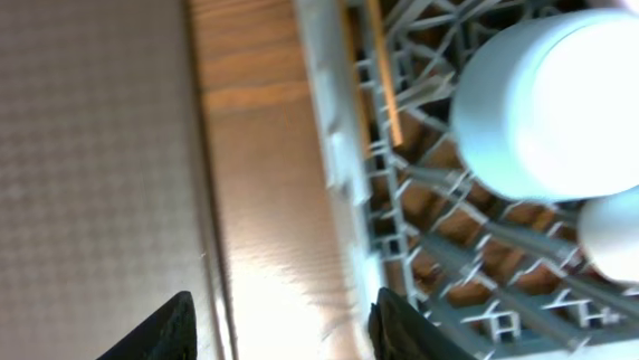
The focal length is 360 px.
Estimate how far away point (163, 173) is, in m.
0.300
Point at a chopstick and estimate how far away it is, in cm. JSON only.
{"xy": [384, 66], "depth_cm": 25.9}
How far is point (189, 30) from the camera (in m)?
0.289
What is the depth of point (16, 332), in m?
0.321
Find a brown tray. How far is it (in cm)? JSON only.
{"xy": [47, 157], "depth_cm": 30.4}
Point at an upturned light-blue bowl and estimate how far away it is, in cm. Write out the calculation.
Location: (550, 106)
Endpoints: (544, 18), (544, 201)
Size in the image = 201 − 18 = 183 px
Actual size ≈ 10.1 cm
Depth = focal length × actual size / size in the image = 360 × 10.1 / 183 = 19.9 cm
